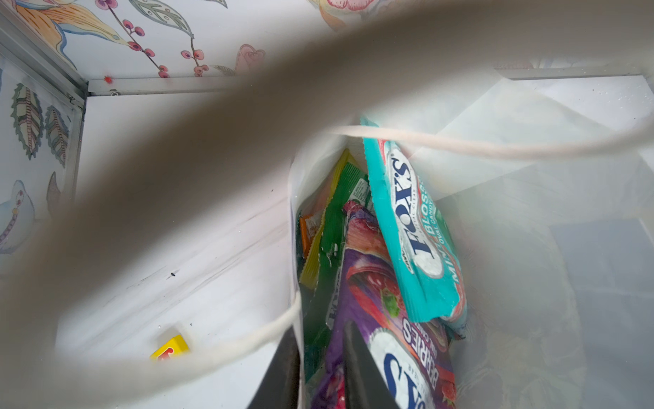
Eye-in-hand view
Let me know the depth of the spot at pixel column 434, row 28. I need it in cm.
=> 40.4 centimeters
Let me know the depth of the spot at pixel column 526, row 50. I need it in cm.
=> 49.5 centimeters
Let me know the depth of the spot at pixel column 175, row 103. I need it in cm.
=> 36.5 centimeters
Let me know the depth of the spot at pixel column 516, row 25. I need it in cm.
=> 43.7 centimeters
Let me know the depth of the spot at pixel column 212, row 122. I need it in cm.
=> 36.7 centimeters
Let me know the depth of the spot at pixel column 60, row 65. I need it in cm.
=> 33.2 centimeters
